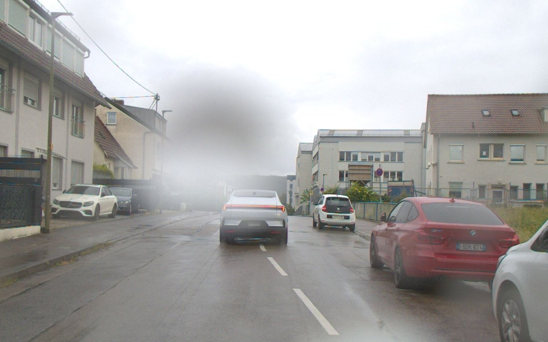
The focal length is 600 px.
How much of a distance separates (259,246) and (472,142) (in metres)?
40.1

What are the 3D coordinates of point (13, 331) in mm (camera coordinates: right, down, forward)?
(-2875, 1694, 6519)

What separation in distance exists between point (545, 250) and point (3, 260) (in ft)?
31.8

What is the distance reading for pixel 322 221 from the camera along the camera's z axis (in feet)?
89.0

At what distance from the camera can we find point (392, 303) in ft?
28.2

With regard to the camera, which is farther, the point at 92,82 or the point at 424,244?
the point at 92,82

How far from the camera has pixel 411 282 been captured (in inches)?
373

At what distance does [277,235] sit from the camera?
16.5 m

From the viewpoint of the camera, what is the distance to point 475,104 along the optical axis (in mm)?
55838

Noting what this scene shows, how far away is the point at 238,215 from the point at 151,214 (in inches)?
736

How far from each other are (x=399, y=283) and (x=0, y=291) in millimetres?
6417

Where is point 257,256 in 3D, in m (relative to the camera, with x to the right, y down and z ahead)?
(-0.39, 1.90, 14.11)

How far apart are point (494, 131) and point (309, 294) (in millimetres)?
46392

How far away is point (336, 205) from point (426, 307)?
19.1 metres

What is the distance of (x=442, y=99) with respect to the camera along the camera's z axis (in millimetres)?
57241

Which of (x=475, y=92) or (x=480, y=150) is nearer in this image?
(x=480, y=150)

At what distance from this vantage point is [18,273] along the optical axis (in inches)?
403

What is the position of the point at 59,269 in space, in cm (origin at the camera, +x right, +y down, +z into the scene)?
(-420, 184, 1164)

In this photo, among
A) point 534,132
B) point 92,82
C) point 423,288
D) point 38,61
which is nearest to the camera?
point 423,288

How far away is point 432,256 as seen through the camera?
9.18 m

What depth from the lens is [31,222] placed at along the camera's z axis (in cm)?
1667

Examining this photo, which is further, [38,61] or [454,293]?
[38,61]

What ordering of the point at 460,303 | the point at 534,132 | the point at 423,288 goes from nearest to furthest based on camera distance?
the point at 460,303
the point at 423,288
the point at 534,132
